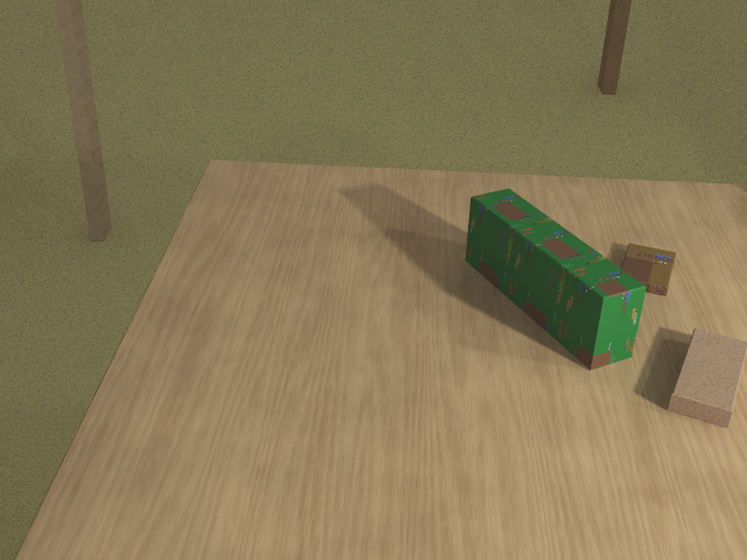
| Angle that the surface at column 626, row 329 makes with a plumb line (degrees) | 0 |
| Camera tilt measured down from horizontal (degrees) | 31 |
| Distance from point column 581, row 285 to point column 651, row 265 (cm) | 14.0 |
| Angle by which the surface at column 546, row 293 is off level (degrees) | 90 |
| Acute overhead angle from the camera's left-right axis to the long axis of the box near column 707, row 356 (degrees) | 64 |
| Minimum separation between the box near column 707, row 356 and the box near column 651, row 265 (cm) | 5.9 |
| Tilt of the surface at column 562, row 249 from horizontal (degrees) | 0 |
